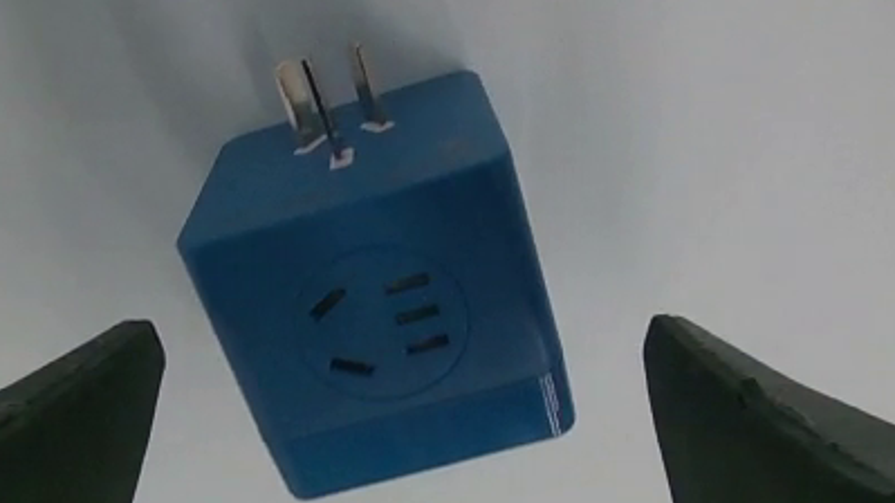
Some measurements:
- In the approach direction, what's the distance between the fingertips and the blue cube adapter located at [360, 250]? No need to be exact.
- 1 centimetre
